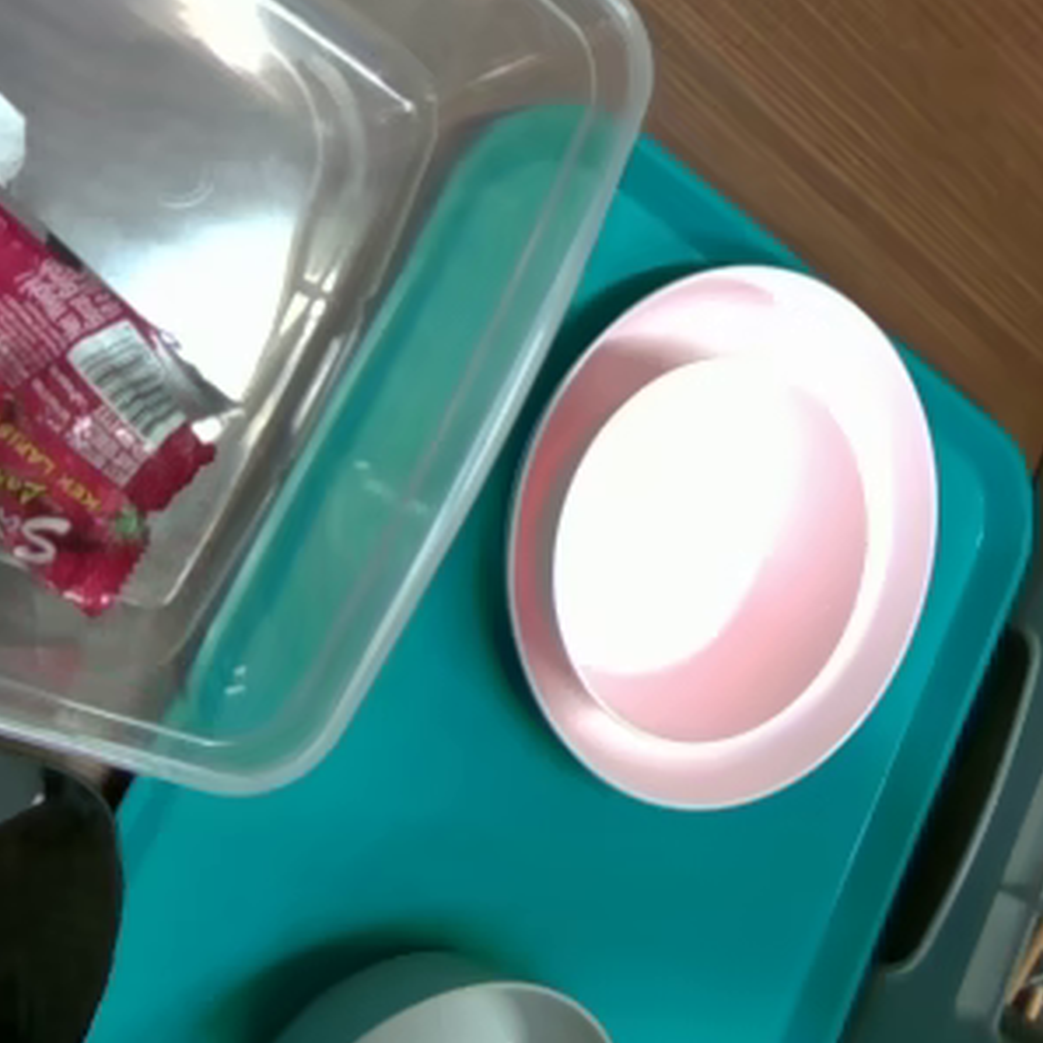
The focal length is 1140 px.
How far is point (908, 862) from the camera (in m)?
0.472
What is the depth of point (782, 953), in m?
0.450
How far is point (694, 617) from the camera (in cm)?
40.3
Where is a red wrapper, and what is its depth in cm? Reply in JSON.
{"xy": [36, 372], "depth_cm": 25.8}
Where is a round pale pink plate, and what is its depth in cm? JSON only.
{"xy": [768, 316], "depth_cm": 39.2}
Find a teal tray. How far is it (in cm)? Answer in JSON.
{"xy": [446, 841], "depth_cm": 35.8}
